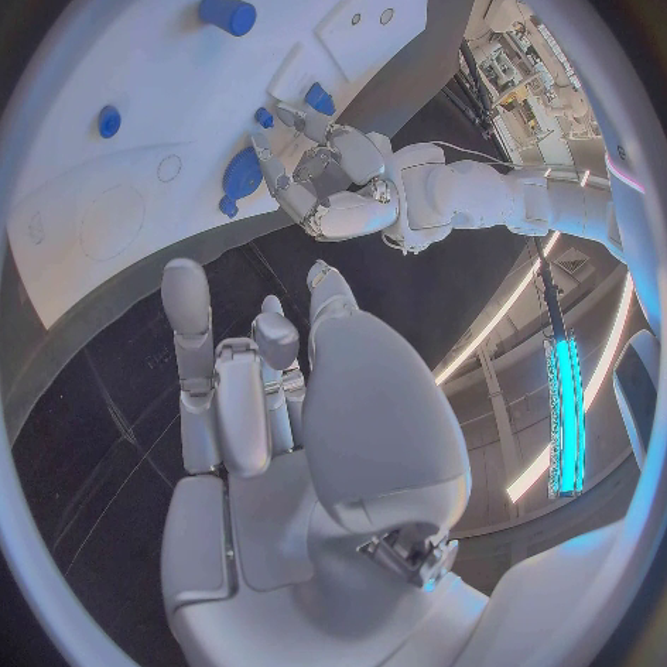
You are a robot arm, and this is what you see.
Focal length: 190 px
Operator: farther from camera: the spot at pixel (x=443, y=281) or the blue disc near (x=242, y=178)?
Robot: spot at pixel (x=443, y=281)
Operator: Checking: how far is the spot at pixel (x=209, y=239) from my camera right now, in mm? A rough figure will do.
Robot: 244
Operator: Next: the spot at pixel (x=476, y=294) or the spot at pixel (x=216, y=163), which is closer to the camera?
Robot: spot at pixel (x=216, y=163)
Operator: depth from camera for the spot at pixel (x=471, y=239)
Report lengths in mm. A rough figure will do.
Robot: 776
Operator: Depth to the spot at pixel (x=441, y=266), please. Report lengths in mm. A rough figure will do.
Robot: 859
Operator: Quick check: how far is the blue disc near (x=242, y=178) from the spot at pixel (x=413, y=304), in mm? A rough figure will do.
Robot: 947
